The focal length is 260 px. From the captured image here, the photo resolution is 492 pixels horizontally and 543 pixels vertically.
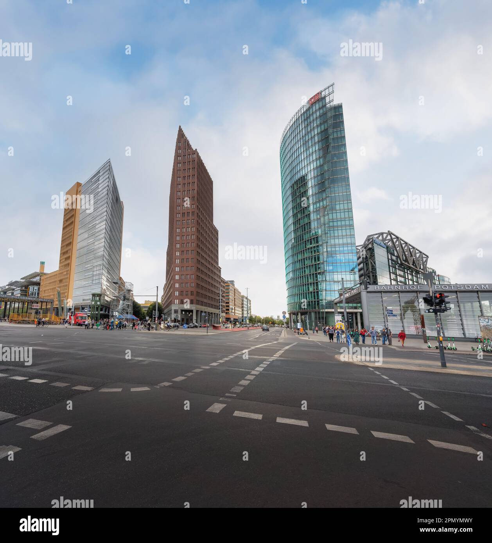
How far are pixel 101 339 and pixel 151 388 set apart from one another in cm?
1871

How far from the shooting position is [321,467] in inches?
126

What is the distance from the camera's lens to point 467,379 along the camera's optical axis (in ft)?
31.2

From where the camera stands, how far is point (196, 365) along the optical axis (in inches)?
420

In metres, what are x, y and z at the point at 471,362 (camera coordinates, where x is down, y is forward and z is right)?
(5.03, 14.14, 12.43)

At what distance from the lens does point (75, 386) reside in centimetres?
689

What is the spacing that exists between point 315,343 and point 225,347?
1197 centimetres

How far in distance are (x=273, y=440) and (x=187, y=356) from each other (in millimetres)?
9989

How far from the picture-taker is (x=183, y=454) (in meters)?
3.43

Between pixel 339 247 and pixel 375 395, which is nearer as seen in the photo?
pixel 375 395

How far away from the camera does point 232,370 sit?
31.8 feet

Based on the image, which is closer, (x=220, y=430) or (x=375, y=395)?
(x=220, y=430)

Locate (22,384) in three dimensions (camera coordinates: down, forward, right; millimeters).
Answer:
(3119, 7055, -6137)

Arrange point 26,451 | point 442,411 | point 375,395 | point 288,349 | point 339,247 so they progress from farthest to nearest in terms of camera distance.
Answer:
point 339,247, point 288,349, point 375,395, point 442,411, point 26,451

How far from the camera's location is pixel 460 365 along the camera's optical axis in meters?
12.9

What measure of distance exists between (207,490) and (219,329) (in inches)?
2528

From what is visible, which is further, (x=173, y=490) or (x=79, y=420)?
(x=79, y=420)

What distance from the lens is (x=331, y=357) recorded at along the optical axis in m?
14.9

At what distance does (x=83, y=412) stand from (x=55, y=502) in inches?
113

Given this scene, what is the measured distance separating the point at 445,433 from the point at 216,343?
1862 cm

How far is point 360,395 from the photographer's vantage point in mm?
6797

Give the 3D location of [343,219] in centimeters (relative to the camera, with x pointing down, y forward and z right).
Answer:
(-1615, 7950, 3019)

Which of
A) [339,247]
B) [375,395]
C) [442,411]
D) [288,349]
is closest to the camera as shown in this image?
[442,411]
